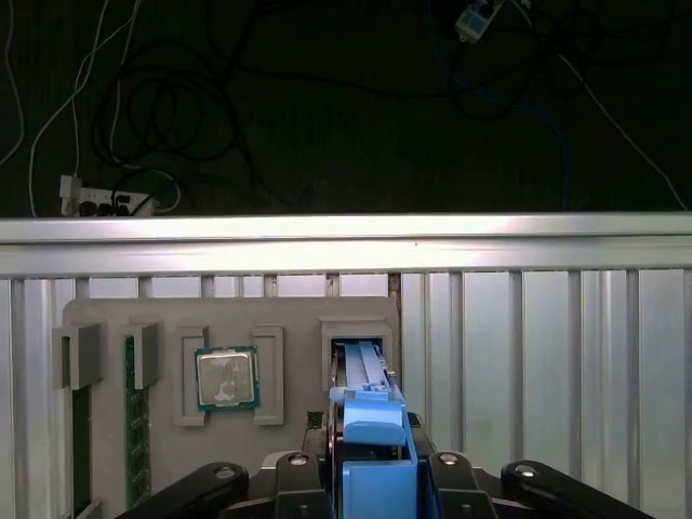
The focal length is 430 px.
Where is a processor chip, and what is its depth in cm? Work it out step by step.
Location: (227, 370)
Edge pixels: (197, 380), (257, 376)
Span in pixels = sqrt((257 - 197)^2 + (380 - 376)^2) = 60 px
Physical span ≈ 3.5 cm
Depth = focal length * physical span / span in pixels = 430 * 3.5 / 60 = 25.1 cm
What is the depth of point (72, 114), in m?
1.089
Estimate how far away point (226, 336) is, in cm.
26.1
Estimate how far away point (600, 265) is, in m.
0.281
